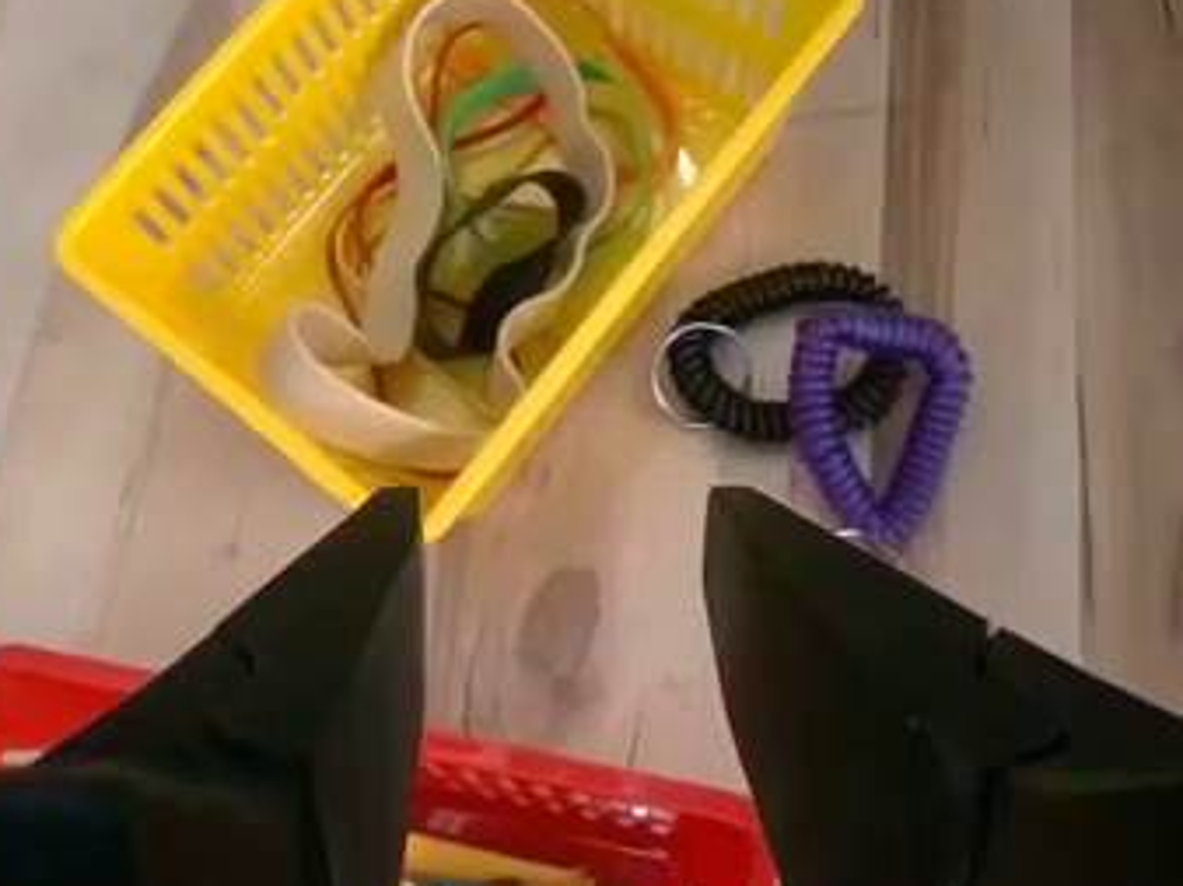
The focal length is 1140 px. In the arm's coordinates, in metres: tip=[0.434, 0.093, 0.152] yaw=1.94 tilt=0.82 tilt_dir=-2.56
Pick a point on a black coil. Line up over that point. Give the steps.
Black coil: pixel (757, 334)
Going straight down, the gripper lands at: (680, 715)
Gap right in the picture ~ 0.025 m
Gap up in the picture ~ 0.087 m
Picture right, in the arm's axes = (cos(yaw), sin(yaw)) = (cos(1.94), sin(1.94)) = (-0.361, 0.933)
Picture up, in the arm's axes = (-sin(yaw), cos(yaw)) = (-0.933, -0.361)
Move = gap right * picture right + gap up * picture up = 0.025 * (-0.361, 0.933) + 0.087 * (-0.933, -0.361) = (-0.090, -0.008) m
New position = tip + move = (0.434, 0.093) + (-0.090, -0.008) = (0.344, 0.085) m
Distance to move = sqrt((-0.090)**2 + (-0.008)**2) = 0.090 m
Lined up before moving (within 0.02 m)? 0.090 >= 0.02, so no
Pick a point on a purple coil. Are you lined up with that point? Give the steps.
Purple coil: pixel (880, 376)
Going straight down, the gripper lands at: (680, 715)
Gap right in the picture ~ 0.051 m
Gap up in the picture ~ 0.071 m
Picture right, in the arm's axes = (cos(yaw), sin(yaw)) = (cos(1.94), sin(1.94)) = (-0.361, 0.933)
Picture up, in the arm's axes = (-sin(yaw), cos(yaw)) = (-0.933, -0.361)
Move = gap right * picture right + gap up * picture up = 0.051 * (-0.361, 0.933) + 0.071 * (-0.933, -0.361) = (-0.085, 0.022) m
New position = tip + move = (0.434, 0.093) + (-0.085, 0.022) = (0.349, 0.115) m
Distance to move = sqrt((-0.085)**2 + 0.022**2) = 0.088 m
Lined up (within 0.02 m)? 0.088 >= 0.02, so no
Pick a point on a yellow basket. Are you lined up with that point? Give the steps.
Yellow basket: pixel (463, 176)
Going straight down, the gripper lands at: (680, 715)
Gap right in the picture ~ -0.044 m
Gap up in the picture ~ 0.131 m
Picture right, in the arm's axes = (cos(yaw), sin(yaw)) = (cos(1.94), sin(1.94)) = (-0.361, 0.933)
Picture up, in the arm's axes = (-sin(yaw), cos(yaw)) = (-0.933, -0.361)
Move = gap right * picture right + gap up * picture up = -0.044 * (-0.361, 0.933) + 0.131 * (-0.933, -0.361) = (-0.106, -0.088) m
New position = tip + move = (0.434, 0.093) + (-0.106, -0.088) = (0.328, 0.005) m
Distance to move = sqrt((-0.106)**2 + (-0.088)**2) = 0.138 m
Lined up (within 0.02 m)? 0.138 >= 0.02, so no
